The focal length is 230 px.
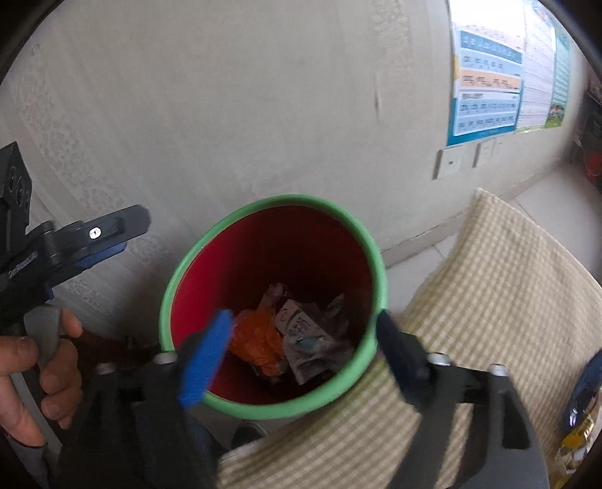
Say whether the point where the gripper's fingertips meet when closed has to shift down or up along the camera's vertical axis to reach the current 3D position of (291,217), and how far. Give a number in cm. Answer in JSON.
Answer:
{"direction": "up", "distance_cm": 8.2}

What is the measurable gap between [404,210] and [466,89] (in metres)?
0.351

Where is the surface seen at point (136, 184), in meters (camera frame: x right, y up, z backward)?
(-0.256, 0.108, -0.279)

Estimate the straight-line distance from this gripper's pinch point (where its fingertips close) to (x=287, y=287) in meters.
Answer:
0.273

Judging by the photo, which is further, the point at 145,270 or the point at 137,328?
the point at 137,328

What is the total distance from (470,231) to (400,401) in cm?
21.0

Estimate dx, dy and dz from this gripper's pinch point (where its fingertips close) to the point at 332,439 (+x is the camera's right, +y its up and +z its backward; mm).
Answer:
(25, -120, -18)

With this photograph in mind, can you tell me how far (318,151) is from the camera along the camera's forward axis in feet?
1.155

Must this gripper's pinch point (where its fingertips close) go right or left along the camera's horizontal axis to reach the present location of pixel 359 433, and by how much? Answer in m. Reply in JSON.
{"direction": "right", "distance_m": 0.047}

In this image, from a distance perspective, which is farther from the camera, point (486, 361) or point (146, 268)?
point (146, 268)

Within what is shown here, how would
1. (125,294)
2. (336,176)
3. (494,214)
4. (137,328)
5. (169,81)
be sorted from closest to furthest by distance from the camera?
(169,81) < (494,214) < (336,176) < (125,294) < (137,328)

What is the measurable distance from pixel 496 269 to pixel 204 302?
37.6 centimetres

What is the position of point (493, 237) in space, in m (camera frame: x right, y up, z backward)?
(0.237, 0.020, -0.212)

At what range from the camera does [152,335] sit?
2.001 feet

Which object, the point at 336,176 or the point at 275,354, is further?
the point at 336,176

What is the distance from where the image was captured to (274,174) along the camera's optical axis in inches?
14.21

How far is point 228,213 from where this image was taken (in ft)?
1.272

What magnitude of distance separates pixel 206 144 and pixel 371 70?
27.2cm

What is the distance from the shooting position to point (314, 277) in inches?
15.16

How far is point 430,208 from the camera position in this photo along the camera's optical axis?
1.885ft

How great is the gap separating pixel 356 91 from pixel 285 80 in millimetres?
113

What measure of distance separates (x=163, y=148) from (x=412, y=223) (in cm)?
61.7

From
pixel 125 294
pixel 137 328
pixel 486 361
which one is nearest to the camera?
pixel 486 361

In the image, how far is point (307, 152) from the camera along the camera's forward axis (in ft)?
1.147

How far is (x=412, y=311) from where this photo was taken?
0.204m

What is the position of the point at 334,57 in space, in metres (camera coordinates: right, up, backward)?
(0.046, 0.273, -0.234)

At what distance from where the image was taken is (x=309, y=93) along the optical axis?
272mm
